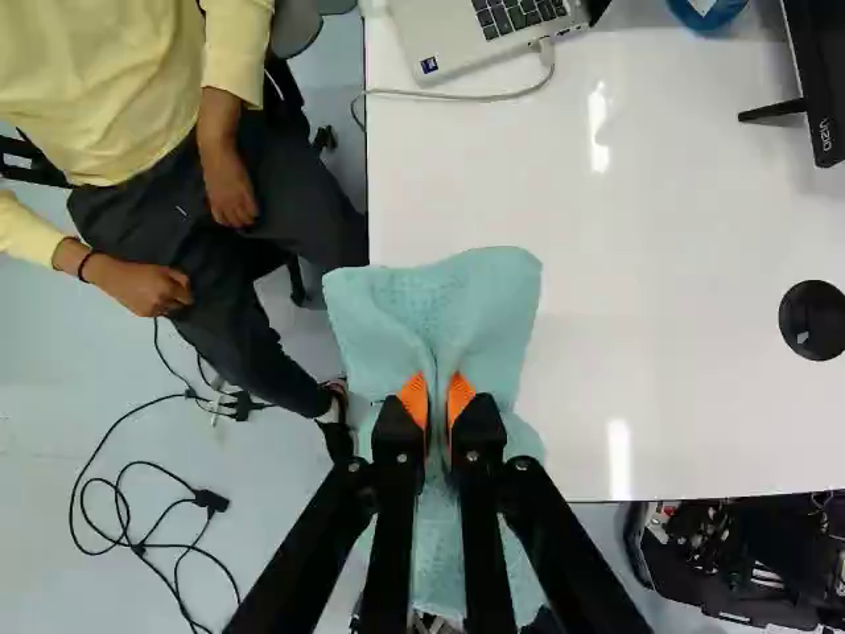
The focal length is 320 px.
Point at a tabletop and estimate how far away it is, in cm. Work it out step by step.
Pixel: (634, 291)
Edges: (602, 26), (614, 498)
Apparent span = √((614 − 602)² + (498 − 26)²) = 472 px
Real span ≈ 55.5 cm
Depth = focal length × real span / apparent span = 320 × 55.5 / 472 = 37.6 cm
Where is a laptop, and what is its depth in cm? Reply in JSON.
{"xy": [490, 32], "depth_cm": 37.2}
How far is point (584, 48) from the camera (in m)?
0.374
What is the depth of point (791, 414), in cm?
32.7
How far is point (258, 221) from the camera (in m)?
0.583
